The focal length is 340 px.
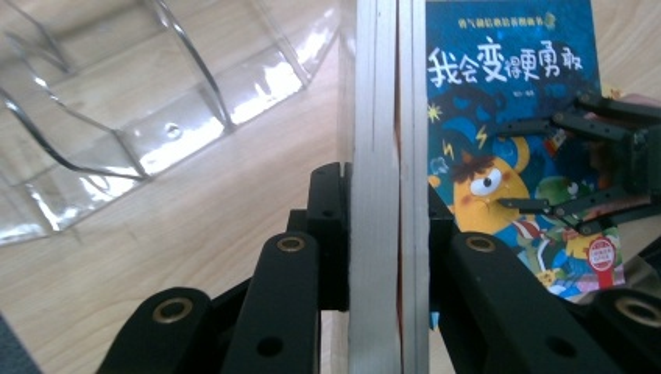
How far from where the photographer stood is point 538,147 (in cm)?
32.2

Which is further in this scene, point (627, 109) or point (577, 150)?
point (577, 150)

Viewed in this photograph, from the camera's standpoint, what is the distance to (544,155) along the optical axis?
32.3cm

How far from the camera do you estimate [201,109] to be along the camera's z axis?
0.28 meters

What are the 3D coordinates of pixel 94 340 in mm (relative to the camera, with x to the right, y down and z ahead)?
(-188, 122, 267)

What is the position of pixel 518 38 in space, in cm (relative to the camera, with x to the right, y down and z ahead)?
(17.9, -14.2, 31.9)

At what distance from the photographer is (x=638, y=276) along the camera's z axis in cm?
38.2

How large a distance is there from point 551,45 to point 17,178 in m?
0.48

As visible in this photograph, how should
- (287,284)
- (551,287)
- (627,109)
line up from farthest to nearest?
(551,287), (627,109), (287,284)

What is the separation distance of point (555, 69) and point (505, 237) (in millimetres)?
172

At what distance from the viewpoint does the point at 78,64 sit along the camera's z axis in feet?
0.87

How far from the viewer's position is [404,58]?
76 mm

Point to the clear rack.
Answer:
(156, 100)

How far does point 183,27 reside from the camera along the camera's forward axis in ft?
0.93

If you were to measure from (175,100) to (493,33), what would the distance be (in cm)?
29.2

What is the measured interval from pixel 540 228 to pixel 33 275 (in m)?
0.43

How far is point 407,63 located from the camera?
0.08m

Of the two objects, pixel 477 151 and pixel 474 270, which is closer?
pixel 474 270
